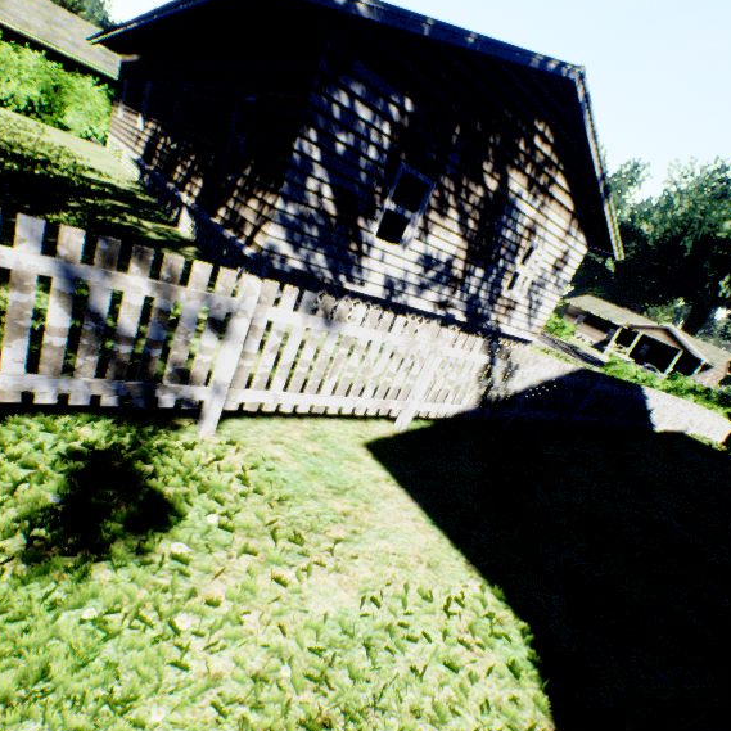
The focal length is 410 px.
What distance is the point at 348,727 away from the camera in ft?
6.46

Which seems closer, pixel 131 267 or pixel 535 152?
pixel 131 267

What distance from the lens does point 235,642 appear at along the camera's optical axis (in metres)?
2.14

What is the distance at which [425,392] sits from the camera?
17.2ft

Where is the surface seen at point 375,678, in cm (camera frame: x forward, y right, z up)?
(223, 6, -174)

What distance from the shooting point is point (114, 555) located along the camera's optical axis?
2.30 m

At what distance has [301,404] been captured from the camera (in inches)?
163

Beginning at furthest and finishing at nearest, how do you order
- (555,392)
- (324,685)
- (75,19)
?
(75,19), (555,392), (324,685)

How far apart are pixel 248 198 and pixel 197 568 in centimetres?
712

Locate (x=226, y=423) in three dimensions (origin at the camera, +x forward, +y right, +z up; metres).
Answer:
(3.95, -1.32, -0.55)

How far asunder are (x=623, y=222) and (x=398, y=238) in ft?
227

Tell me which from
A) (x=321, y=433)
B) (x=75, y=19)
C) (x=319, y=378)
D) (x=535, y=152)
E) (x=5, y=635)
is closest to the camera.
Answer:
(x=5, y=635)

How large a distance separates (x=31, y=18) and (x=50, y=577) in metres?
31.3

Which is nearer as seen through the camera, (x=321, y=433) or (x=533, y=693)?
(x=533, y=693)

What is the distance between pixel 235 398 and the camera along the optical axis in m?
3.69

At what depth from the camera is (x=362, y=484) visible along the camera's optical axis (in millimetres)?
3848

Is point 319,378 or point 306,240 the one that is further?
point 306,240

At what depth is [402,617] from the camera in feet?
8.70

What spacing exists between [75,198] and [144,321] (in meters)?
6.69

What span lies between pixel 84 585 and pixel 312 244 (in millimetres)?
6571

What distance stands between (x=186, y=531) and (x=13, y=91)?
27.0 meters

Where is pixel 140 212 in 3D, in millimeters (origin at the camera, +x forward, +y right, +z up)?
(11247, -5944, 4038)

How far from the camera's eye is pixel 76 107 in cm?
2126
